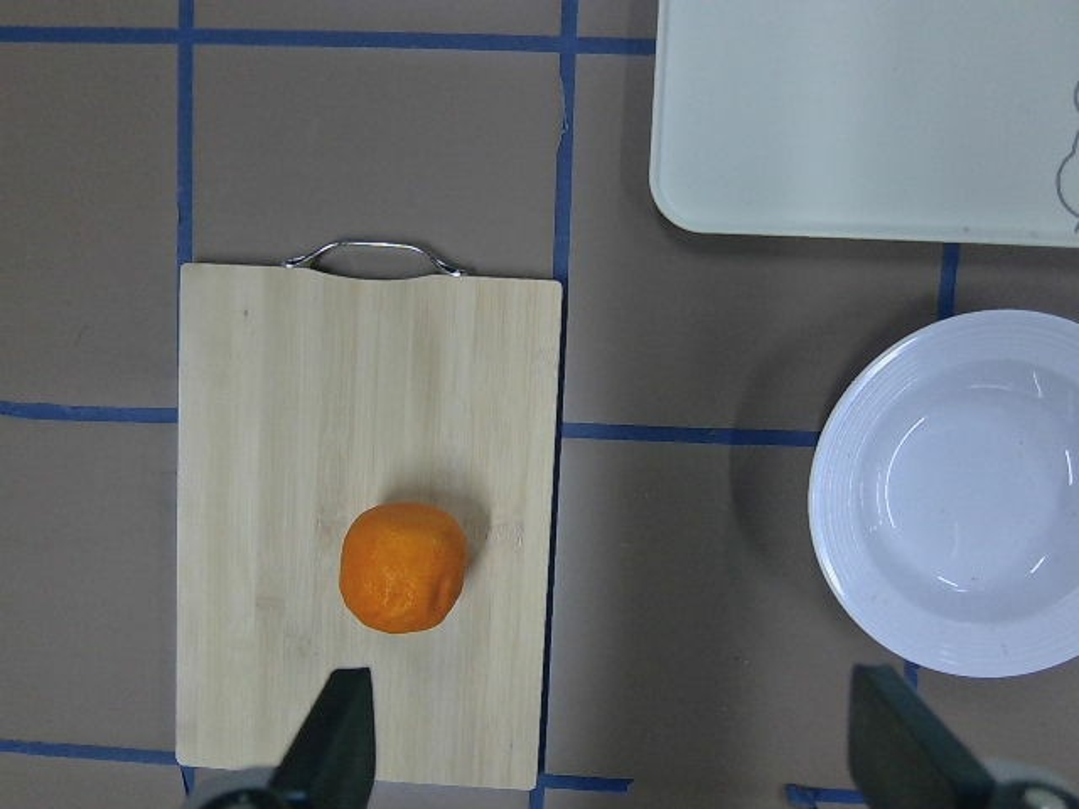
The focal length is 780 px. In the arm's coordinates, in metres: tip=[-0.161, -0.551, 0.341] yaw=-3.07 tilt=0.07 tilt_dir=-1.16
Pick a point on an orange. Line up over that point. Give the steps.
Orange: at (405, 567)
Going straight down, the gripper lands at: (580, 471)
Error right in the picture ≈ -0.098 m
Error up in the picture ≈ -0.040 m
Picture right, in the arm's axes = (cos(yaw), sin(yaw)) = (cos(-3.07), sin(-3.07)) = (-0.997, -0.072)
Picture up, in the arm's axes = (-sin(yaw), cos(yaw)) = (0.072, -0.997)
Move = error right × picture right + error up × picture up = -0.098 × (-0.997, -0.072) + (-0.040) × (0.072, -0.997) = (0.095, 0.047) m
New position = tip + move = (-0.161, -0.551) + (0.095, 0.047) = (-0.066, -0.504) m
Length of the move = √(0.095² + 0.047²) = 0.106 m
Lined up to begin with (within 0.02 m)? 0.106 ≥ 0.02, so no
